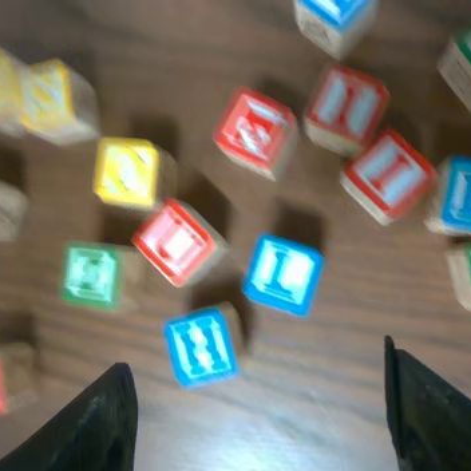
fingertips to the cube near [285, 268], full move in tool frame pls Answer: Right 1.6 centimetres, down 2.5 centimetres, forward 10.7 centimetres
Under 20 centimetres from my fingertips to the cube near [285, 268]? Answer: Yes
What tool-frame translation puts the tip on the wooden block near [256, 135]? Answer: Right 0.2 centimetres, up 3.0 centimetres, forward 13.9 centimetres
